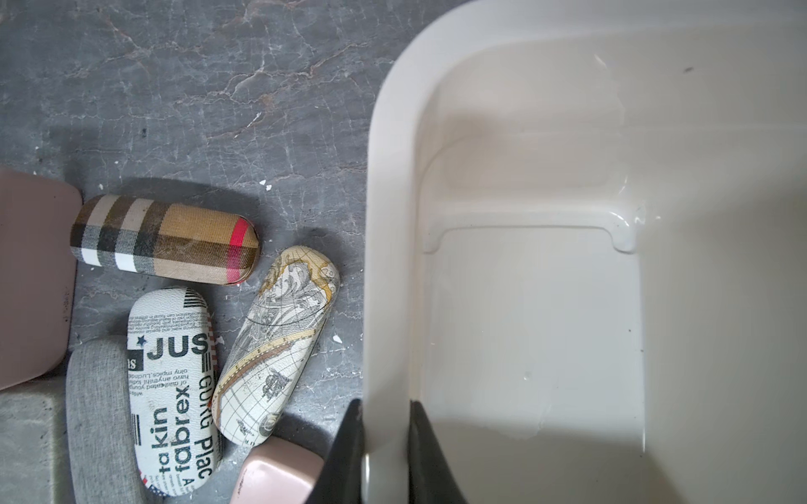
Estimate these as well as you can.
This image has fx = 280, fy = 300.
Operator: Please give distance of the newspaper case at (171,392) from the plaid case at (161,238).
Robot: 11.5 cm
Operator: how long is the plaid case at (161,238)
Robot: 15.7 cm
